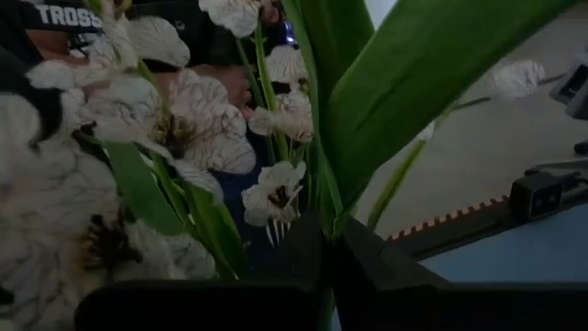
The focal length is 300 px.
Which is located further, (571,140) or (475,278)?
(571,140)

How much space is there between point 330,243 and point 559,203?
41.5cm

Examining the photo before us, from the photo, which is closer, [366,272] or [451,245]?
[366,272]

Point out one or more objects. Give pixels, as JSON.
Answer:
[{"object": "blossoms", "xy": [184, 119]}]

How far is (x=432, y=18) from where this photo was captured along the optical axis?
0.073 m

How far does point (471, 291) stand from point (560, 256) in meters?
0.398

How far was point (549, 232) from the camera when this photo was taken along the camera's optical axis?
34.8cm

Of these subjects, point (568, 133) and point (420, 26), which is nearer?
point (420, 26)

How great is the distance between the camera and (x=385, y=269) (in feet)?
0.203

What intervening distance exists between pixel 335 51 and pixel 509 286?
0.244 feet

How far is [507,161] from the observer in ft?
5.575

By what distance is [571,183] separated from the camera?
366mm

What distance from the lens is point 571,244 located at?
1.083 feet

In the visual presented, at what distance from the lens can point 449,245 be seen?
1.187 feet

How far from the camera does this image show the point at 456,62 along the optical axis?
0.235 ft

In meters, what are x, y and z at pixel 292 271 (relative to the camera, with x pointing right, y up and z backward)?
(-0.001, -0.021, -0.061)

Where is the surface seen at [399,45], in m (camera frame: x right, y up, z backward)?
(0.026, 0.031, -0.076)

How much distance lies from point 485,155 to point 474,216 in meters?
1.665
